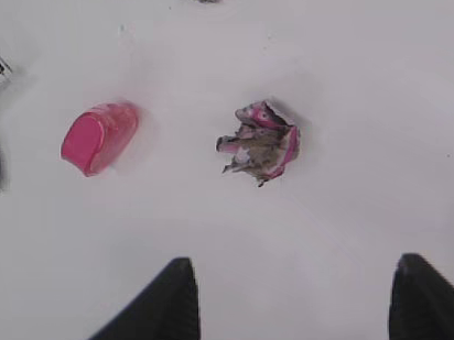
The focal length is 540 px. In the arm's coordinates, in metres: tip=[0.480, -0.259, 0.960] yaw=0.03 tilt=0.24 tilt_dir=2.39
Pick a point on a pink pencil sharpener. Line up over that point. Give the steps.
Pink pencil sharpener: at (99, 135)
Going straight down, the gripper lands at: (340, 124)
Offset right in the image ≈ -0.116 m
Offset up in the image ≈ -0.003 m
Image right, in the arm's axes = (cos(yaw), sin(yaw)) = (cos(0.03), sin(0.03)) = (1.000, 0.030)
Image up, in the arm's axes = (-sin(yaw), cos(yaw)) = (-0.030, 1.000)
Move = offset right · image right + offset up · image up = -0.116 · (1.000, 0.030) + (-0.003) · (-0.030, 1.000) = (-0.116, -0.006) m
Goal = tip + move = (0.480, -0.259) + (-0.116, -0.006) = (0.364, -0.265) m
Distance to move = √((-0.116)² + (-0.006)²) = 0.116 m
Lined up before the move (within 0.02 m)? 0.116 ≥ 0.02, so no
